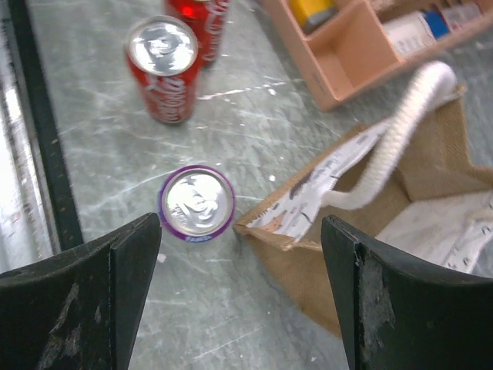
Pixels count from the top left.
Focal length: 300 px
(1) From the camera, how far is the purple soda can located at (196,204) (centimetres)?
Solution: 24.7 centimetres
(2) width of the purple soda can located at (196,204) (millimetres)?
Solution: 63 millimetres
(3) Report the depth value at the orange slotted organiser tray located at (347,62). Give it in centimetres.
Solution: 40.0 centimetres
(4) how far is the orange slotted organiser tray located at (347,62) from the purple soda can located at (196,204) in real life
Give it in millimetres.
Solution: 290 millimetres
